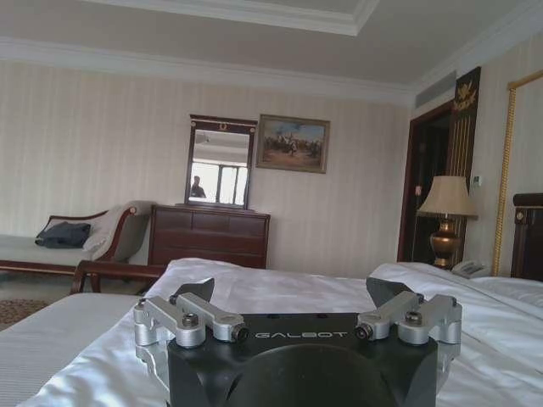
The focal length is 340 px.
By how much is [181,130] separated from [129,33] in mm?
1028

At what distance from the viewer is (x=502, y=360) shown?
0.874 m

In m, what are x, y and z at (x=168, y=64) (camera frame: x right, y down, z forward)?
(-1.149, -1.586, 3.657)

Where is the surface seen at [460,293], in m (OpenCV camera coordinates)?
(0.712, 0.327, 1.260)

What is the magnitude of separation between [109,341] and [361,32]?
2.907 meters

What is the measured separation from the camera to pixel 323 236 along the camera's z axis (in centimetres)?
381.6

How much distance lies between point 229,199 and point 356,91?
1.909 metres

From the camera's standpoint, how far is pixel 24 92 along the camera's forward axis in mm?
3546

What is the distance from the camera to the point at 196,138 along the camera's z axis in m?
3.643

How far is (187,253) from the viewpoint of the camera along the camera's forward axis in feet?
10.580

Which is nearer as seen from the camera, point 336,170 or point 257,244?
point 257,244

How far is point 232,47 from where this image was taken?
127.84 inches

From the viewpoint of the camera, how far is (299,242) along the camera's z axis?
149.47 inches

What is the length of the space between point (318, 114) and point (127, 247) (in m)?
2.465

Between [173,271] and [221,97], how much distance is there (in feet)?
8.703

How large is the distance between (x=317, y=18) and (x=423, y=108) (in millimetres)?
1564

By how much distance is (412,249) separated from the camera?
12.117 ft

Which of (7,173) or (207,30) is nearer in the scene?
(207,30)

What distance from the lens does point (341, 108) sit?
150.00 inches

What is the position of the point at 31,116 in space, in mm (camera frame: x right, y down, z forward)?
(-2590, -983, 3557)

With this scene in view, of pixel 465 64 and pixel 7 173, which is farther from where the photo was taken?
pixel 7 173
